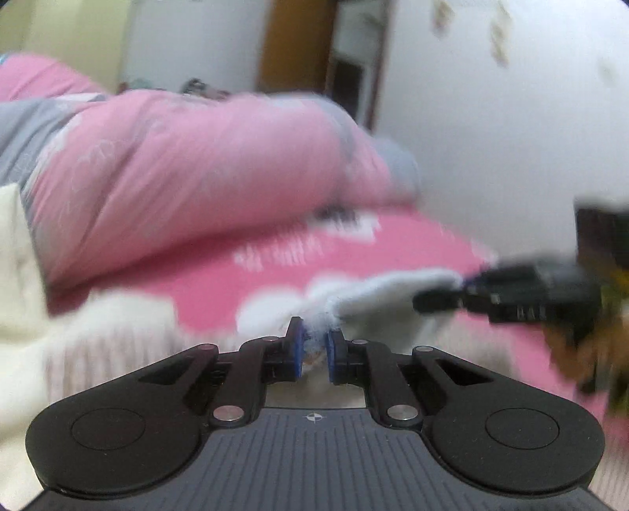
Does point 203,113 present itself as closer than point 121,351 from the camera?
No

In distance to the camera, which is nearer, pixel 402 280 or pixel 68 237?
pixel 402 280

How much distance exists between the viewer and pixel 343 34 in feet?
6.863

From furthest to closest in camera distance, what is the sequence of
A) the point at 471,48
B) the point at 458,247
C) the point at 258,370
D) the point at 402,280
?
the point at 471,48
the point at 458,247
the point at 402,280
the point at 258,370

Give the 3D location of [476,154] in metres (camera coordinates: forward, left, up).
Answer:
(1.295, -0.829, 0.540)

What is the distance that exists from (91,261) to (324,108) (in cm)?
54.0

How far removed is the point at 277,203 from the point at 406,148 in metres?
1.427

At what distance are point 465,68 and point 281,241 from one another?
1.476 metres

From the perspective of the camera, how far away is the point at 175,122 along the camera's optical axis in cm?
33.6

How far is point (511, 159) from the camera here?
45.08 inches

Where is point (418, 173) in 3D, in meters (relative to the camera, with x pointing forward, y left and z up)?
(0.897, -0.336, 0.280)

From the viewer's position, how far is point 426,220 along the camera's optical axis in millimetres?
850

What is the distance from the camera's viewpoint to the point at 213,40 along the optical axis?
1.612 meters

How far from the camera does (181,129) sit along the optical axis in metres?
0.336

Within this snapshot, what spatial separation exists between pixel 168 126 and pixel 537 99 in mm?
1497

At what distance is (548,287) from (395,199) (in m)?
0.735

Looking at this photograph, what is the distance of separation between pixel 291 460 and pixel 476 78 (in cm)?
171.5

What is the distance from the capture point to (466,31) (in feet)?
3.595

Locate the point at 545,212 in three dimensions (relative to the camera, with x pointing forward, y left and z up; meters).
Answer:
(1.064, -1.075, 0.220)

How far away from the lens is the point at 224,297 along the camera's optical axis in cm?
37.1

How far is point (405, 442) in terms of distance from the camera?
0.168 feet

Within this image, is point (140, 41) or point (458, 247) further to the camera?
point (140, 41)

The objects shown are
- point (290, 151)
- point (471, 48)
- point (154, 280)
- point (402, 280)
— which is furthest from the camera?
point (471, 48)
